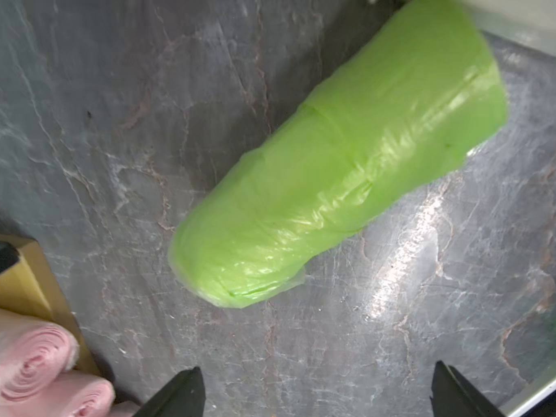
Q1. Is advancing the gripper 0.01 m enough to take its fingertips past the end green roll?
A1. No

Q2. Name the horizontal direction in the image that the end green roll should be moved to align with the gripper.
A2. left

Q3. Which vertical image direction gets the gripper out of the way of the end green roll?
A3. down

